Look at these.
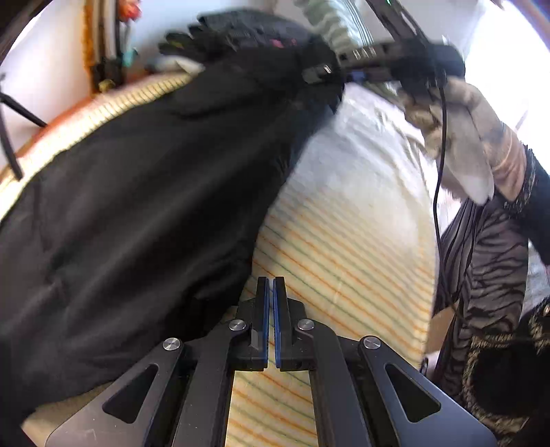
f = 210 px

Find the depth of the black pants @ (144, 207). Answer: 124 mm.
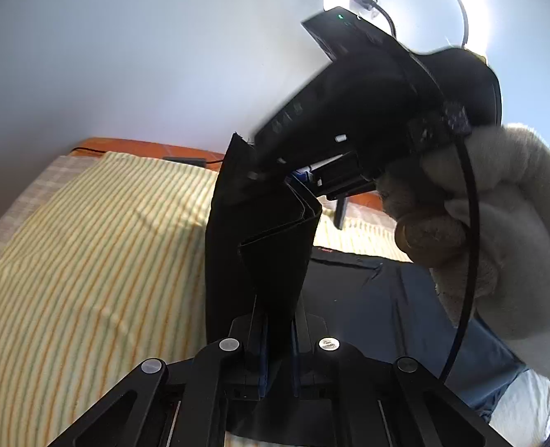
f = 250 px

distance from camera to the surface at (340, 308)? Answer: 205 mm.
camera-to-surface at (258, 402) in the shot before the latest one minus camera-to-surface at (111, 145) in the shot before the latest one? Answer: -44 mm.
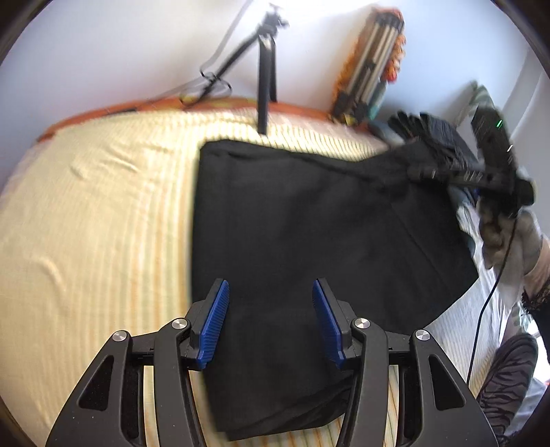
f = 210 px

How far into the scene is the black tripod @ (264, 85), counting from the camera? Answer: 256 mm.
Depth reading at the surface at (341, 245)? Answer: 182 mm.
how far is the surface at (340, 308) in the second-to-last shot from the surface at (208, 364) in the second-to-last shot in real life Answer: 162 mm.
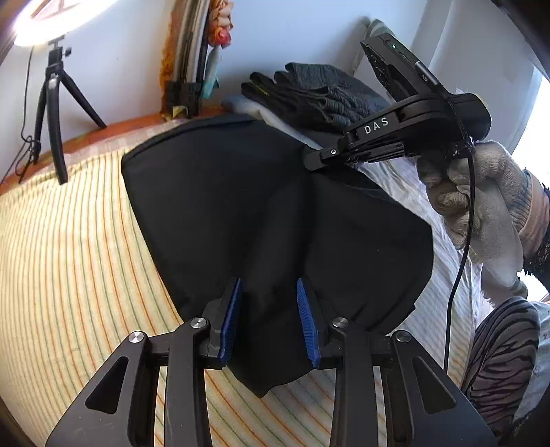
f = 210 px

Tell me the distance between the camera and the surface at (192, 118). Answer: 308 mm.
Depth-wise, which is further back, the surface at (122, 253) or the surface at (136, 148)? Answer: The surface at (136, 148).
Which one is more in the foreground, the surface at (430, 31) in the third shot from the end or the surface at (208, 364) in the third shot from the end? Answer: The surface at (208, 364) in the third shot from the end.
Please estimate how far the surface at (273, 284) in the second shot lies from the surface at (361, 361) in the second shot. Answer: 43 mm.
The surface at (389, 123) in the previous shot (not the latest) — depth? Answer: 409 mm.
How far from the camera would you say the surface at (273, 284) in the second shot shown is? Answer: 95 mm.
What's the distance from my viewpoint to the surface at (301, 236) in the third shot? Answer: 177 mm.
